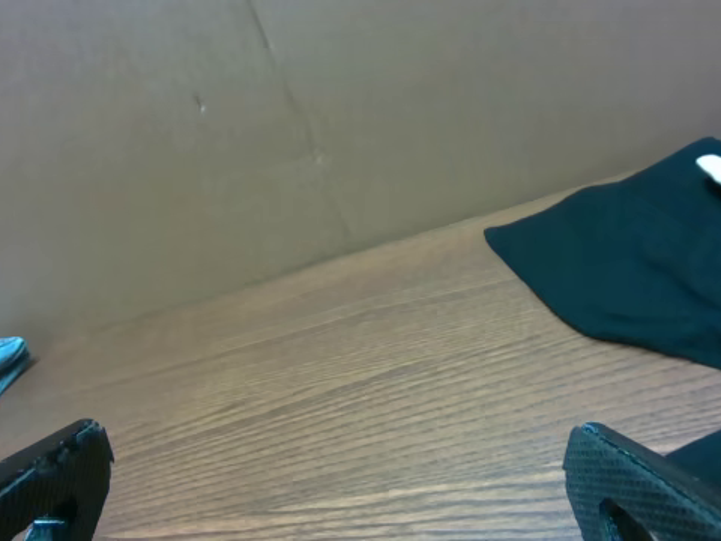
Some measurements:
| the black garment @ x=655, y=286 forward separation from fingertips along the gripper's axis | 26.0 centimetres |
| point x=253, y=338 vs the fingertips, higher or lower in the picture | higher |
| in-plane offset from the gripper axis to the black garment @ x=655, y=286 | right: 24.1 centimetres, then down: 9.4 centimetres |
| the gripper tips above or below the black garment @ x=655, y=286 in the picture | below |
